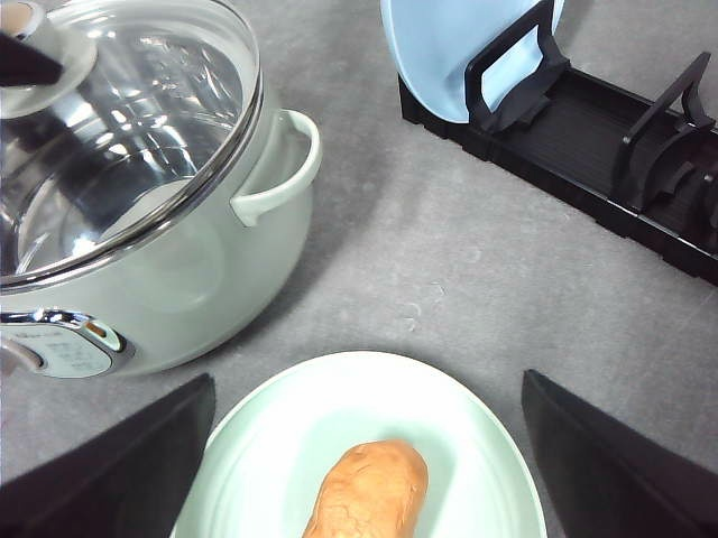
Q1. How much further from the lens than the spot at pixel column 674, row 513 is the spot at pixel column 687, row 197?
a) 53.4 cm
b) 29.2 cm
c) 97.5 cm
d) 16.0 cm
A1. b) 29.2 cm

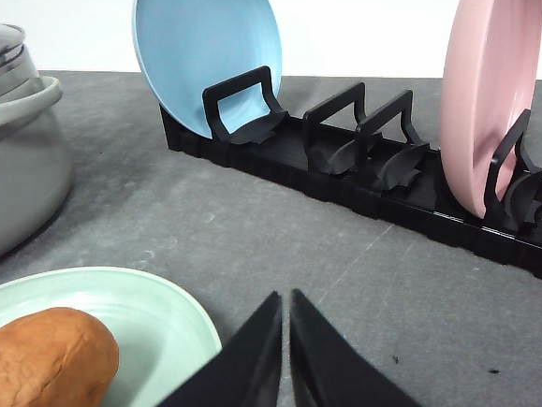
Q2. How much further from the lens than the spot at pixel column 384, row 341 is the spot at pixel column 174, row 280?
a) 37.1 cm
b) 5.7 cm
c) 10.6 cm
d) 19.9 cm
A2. b) 5.7 cm

